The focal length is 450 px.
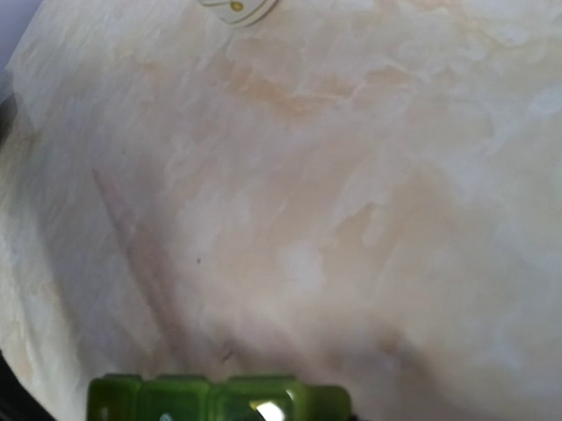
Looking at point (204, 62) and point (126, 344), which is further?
point (204, 62)

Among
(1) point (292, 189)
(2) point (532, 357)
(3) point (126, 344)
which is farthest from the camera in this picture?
(3) point (126, 344)

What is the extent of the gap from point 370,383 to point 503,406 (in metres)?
0.032

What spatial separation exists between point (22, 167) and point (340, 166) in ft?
0.959

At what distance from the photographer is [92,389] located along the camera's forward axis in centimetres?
13.1

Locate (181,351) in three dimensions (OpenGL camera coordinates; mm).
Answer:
(-33, -48, -149)

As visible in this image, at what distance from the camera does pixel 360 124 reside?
0.425 feet

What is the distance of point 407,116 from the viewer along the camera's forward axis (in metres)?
0.120

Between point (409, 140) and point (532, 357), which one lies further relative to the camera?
point (409, 140)

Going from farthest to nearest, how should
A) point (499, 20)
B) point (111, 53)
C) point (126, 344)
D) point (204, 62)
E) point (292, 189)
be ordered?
point (111, 53) → point (204, 62) → point (126, 344) → point (292, 189) → point (499, 20)

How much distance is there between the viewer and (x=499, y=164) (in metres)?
0.100

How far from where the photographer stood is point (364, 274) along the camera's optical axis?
0.114 meters

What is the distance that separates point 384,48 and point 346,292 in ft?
0.247

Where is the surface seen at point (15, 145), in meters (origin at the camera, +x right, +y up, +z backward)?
(-0.229, 0.058, -0.357)

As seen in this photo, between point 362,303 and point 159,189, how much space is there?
10.8 cm

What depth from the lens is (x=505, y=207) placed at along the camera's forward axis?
0.096 meters

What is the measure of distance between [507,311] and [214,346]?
0.089 m

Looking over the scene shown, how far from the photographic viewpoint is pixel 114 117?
237 millimetres

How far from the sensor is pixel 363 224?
119mm

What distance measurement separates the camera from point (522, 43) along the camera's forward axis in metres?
0.104

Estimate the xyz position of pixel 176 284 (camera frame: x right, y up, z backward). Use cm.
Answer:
(-3.6, -2.7, -16.0)

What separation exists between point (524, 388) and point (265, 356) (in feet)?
0.231

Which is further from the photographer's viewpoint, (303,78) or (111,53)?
(111,53)
